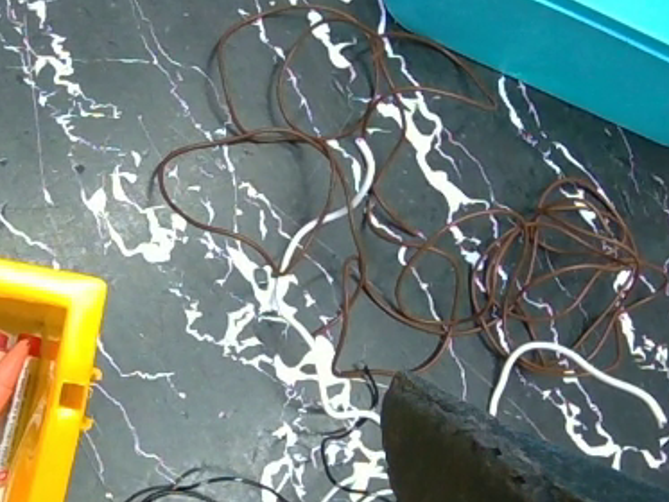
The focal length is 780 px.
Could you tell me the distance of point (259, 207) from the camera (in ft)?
1.070

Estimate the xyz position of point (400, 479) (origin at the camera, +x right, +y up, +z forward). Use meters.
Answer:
(0.011, -0.041, 0.141)

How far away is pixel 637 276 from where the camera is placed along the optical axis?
405 millimetres

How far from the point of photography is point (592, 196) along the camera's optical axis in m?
0.402

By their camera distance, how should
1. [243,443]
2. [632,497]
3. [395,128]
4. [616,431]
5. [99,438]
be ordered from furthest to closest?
1. [616,431]
2. [395,128]
3. [243,443]
4. [99,438]
5. [632,497]

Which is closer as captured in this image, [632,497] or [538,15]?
[632,497]

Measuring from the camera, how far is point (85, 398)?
21.0 centimetres

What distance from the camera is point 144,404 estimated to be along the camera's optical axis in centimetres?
29.3

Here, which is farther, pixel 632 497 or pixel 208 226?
pixel 208 226

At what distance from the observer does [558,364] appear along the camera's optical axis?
37.9 centimetres

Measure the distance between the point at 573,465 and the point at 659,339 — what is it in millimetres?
328

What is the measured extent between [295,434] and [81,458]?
0.288ft

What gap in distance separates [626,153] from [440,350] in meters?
0.143

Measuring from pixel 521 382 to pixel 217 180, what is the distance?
164mm

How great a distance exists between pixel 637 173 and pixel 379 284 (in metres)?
0.151

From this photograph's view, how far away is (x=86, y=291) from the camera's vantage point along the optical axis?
21.3 centimetres

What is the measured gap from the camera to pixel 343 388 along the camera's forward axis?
0.331 metres

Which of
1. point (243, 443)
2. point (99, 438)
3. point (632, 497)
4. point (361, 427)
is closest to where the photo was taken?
point (632, 497)

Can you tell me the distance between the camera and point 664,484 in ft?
1.296

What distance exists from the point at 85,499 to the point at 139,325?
70mm

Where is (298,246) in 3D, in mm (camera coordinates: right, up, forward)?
(-16, 2, 332)

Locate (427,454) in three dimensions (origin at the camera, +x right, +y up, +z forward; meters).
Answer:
(0.014, -0.032, 0.128)
